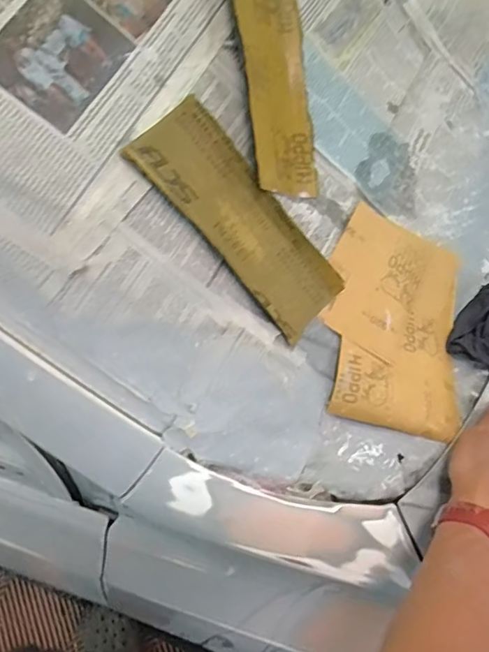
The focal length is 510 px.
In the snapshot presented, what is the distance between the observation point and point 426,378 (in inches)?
20.90

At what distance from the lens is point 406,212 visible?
0.578 meters

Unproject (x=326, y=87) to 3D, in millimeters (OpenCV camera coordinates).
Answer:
(88, -255, 542)

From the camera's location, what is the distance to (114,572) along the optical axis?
0.524 meters

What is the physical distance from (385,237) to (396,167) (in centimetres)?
9.3

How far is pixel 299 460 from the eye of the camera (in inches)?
18.96

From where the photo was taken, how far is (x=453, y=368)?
55.1 centimetres

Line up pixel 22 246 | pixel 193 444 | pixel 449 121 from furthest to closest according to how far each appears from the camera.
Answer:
pixel 449 121 > pixel 193 444 > pixel 22 246

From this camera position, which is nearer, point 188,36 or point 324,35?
point 188,36

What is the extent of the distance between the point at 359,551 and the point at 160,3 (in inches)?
20.46

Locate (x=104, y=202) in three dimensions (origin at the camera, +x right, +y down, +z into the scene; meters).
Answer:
(-0.113, -0.100, 0.410)

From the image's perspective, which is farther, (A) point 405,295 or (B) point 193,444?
(A) point 405,295

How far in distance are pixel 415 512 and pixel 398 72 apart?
489 millimetres

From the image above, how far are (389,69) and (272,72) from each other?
17.9cm

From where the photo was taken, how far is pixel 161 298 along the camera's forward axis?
427 millimetres

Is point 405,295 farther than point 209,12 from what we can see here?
Yes

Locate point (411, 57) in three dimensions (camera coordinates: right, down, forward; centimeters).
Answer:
(19.9, -31.9, 60.2)

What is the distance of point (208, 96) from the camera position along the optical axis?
46.9 centimetres

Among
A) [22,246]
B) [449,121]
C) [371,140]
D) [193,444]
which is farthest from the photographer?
[449,121]

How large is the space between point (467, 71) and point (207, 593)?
2.304 feet

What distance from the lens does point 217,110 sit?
47.3 cm

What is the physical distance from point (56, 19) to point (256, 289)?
0.898 ft

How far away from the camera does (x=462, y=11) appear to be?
2.095ft
